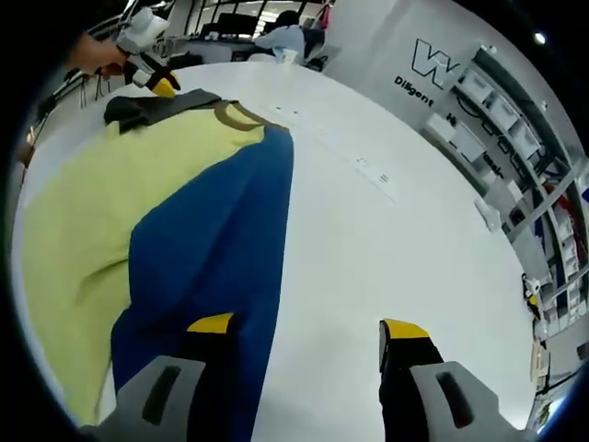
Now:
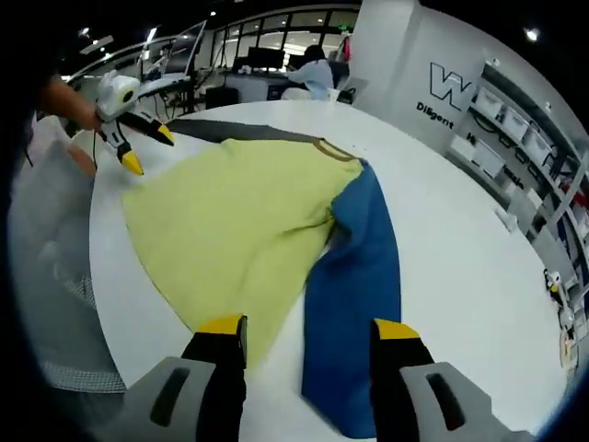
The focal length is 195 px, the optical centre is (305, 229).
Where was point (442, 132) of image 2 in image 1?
[420, 109]
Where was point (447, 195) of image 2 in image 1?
[414, 180]
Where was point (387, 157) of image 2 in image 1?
[329, 124]
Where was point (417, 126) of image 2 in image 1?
[392, 99]
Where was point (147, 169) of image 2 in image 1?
out of view
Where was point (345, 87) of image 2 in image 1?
[317, 55]
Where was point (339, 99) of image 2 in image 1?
[306, 65]
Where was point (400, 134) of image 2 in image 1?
[364, 101]
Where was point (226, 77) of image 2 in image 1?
[192, 44]
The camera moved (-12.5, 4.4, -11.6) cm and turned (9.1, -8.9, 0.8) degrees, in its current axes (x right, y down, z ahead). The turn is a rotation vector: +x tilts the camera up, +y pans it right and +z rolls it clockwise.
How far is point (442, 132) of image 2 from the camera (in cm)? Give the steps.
In image 1: (420, 109)
Lens distortion: too large to triangulate
Depth ≈ 175.6 cm
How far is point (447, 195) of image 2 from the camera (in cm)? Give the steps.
In image 1: (414, 180)
Lens distortion: too large to triangulate
Depth ≈ 42.6 cm
